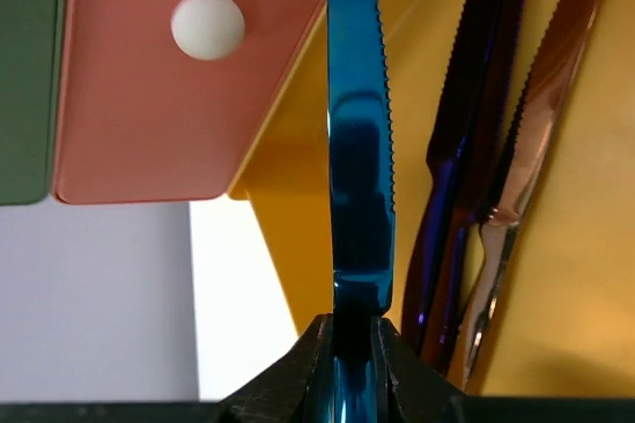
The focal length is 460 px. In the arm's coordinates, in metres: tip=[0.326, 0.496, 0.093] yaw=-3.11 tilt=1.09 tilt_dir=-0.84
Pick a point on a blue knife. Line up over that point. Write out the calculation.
Blue knife: at (359, 162)
Spot straight below the gripper: (494, 298)
Offset right in the image ≈ 0.008 m, after correcting for the viewing angle (in raw pixels, the point is left of the landing spot)
Offset up in the image ≈ 0.053 m
Image right, in the arm's axes = (cos(yaw), sin(yaw)) = (cos(-3.11), sin(-3.11)) = (-1.000, -0.032)
Image up, in the arm's axes = (-sin(yaw), cos(yaw)) = (0.032, -1.000)
Move = offset right × image right + offset up × image up = 0.008 × (-1.000, -0.032) + 0.053 × (0.032, -1.000) = (-0.006, -0.053) m
Goal = tip + move = (0.326, 0.496) + (-0.006, -0.053) = (0.320, 0.443) m
Distance to move = √((-0.006)² + (-0.053)²) = 0.053 m
Lined up before moving (within 0.02 m)? 0.053 ≥ 0.02, so no
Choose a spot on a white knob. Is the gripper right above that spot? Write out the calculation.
White knob: at (208, 24)
Spot straight below the gripper: (494, 298)
Offset right in the image ≈ -0.023 m
Offset up in the image ≈ 0.094 m
Image right, in the arm's axes = (cos(yaw), sin(yaw)) = (cos(-3.11), sin(-3.11)) = (-1.000, -0.032)
Image up, in the arm's axes = (-sin(yaw), cos(yaw)) = (0.032, -1.000)
Move = offset right × image right + offset up × image up = -0.023 × (-1.000, -0.032) + 0.094 × (0.032, -1.000) = (0.026, -0.093) m
Goal = tip + move = (0.326, 0.496) + (0.026, -0.093) = (0.352, 0.403) m
Distance to move = √(0.026² + (-0.093)²) = 0.097 m
Lined up (within 0.02 m)? 0.097 ≥ 0.02, so no
